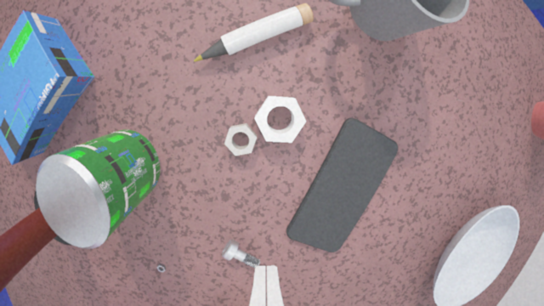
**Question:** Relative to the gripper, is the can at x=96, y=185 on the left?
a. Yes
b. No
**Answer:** a.

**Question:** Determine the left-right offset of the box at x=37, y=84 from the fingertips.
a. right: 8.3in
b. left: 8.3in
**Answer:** b.

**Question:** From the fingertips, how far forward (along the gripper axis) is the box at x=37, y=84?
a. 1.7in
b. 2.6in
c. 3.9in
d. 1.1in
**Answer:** b.

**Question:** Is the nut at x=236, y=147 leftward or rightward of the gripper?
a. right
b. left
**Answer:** b.

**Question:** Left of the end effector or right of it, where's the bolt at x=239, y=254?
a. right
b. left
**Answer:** b.

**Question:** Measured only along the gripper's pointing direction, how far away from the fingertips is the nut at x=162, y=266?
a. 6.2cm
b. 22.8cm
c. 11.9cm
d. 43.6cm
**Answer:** c.

